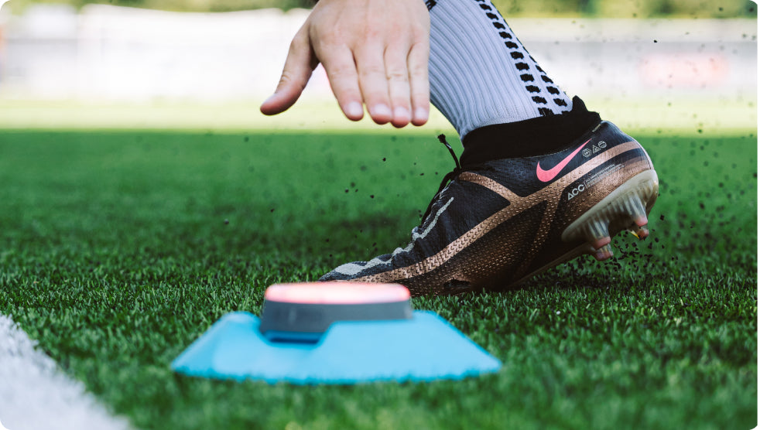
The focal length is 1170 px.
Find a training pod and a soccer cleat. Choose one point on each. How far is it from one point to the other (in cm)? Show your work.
Training pod: at (334, 339), depth ≈ 67.6 cm
Soccer cleat: at (522, 216), depth ≈ 87.6 cm
Gap in the image plane ≈ 15.1 cm
Depth gap = 87.6 - 67.6 = 20.0 cm
Straight-line distance = sqrt(gap in the image plane^2 + depth gap^2) = sqrt(15.1^2 + 20.0^2) = 25.1 cm
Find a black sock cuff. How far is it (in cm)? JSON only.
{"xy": [528, 136], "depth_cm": 89.2}
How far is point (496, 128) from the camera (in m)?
0.909
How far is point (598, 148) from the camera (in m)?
0.883
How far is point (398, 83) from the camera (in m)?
0.734
